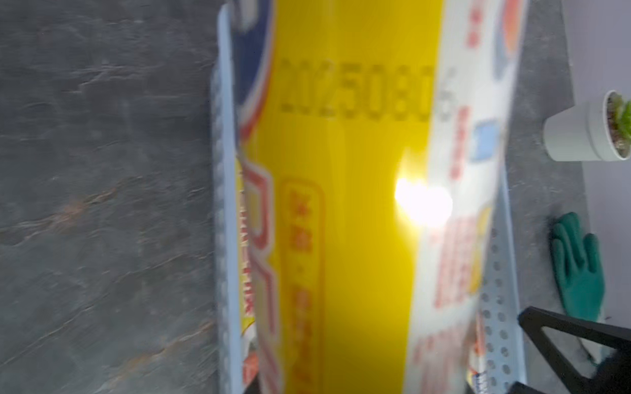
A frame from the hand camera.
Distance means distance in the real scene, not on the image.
Point column 192, row 19 and point column 135, row 136 are ten centimetres apart.
A straight line from point column 148, row 349 to point column 20, row 393 would be six centimetres long.
Measured from the camera, point column 20, row 393 is twenty-one centimetres away.
Point column 125, row 41 lies at a distance from point column 169, row 332 of about nineteen centimetres.
Point column 192, row 19 lies at roughly twenty-seven centimetres from the camera.
From the viewpoint of this photo, point column 120, row 21 is twenty-five centimetres away.
Looking through the camera, point column 148, row 349 is about twenty-four centimetres away.
